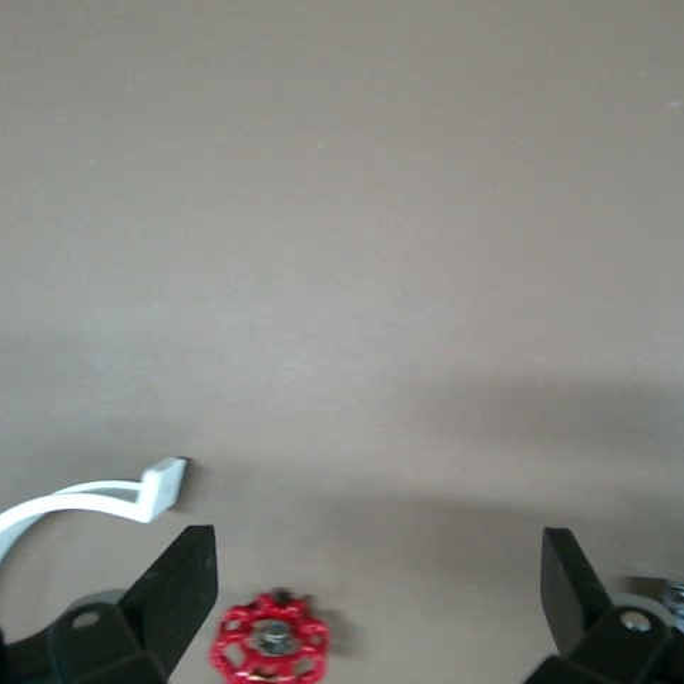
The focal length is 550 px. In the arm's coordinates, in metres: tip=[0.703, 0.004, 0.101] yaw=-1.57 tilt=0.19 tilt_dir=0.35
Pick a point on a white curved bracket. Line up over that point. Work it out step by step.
White curved bracket: at (20, 517)
Going straight down, the gripper lands at: (407, 494)
Error right in the picture ~ -0.182 m
Error up in the picture ~ -0.006 m
Picture right, in the arm's axes = (cos(yaw), sin(yaw)) = (cos(-1.57), sin(-1.57)) = (0.001, -1.000)
Picture up, in the arm's axes = (-sin(yaw), cos(yaw)) = (1.000, 0.001)
Move = error right * picture right + error up * picture up = -0.182 * (0.001, -1.000) + (-0.006) * (1.000, 0.001) = (-0.006, 0.182) m
New position = tip + move = (0.703, 0.004) + (-0.006, 0.182) = (0.697, 0.186) m
Distance to move = sqrt((-0.006)**2 + 0.182**2) = 0.182 m
Already lined up (within 0.02 m)? 0.182 >= 0.02, so no
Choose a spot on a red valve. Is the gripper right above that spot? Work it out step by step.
Red valve: at (270, 641)
Going straight down, the gripper lands at: (407, 494)
Error right in the picture ~ -0.059 m
Error up in the picture ~ -0.058 m
Picture right, in the arm's axes = (cos(yaw), sin(yaw)) = (cos(-1.57), sin(-1.57)) = (0.001, -1.000)
Picture up, in the arm's axes = (-sin(yaw), cos(yaw)) = (1.000, 0.001)
Move = error right * picture right + error up * picture up = -0.059 * (0.001, -1.000) + (-0.058) * (1.000, 0.001) = (-0.058, 0.059) m
New position = tip + move = (0.703, 0.004) + (-0.058, 0.059) = (0.645, 0.063) m
Distance to move = sqrt((-0.058)**2 + 0.059**2) = 0.083 m
Lined up (within 0.02 m)? 0.083 >= 0.02, so no
